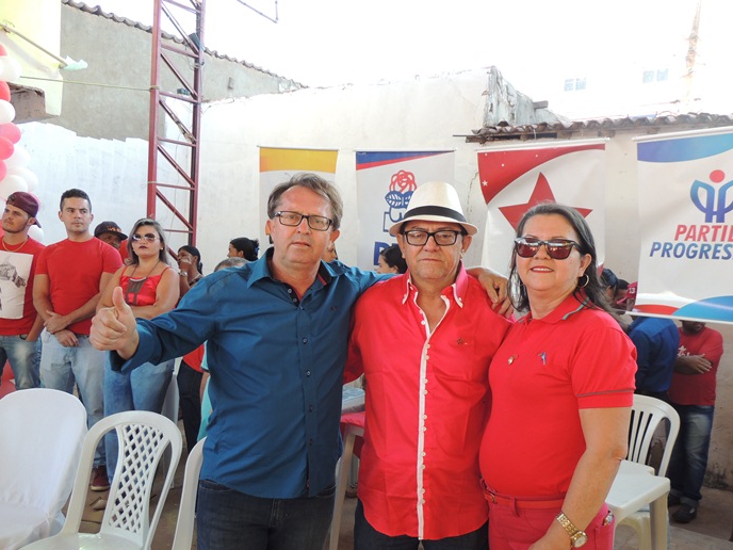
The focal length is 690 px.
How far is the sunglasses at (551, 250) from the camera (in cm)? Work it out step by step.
Opposite edges: (514, 243), (578, 246)
Physical size ≈ 16.6 cm
Size in the image = √((578 − 514)² + (246 − 243)²) = 64 px
Distance = focal length × physical size ÷ size in the image = 690 × 16.6 ÷ 64 = 179.0 cm
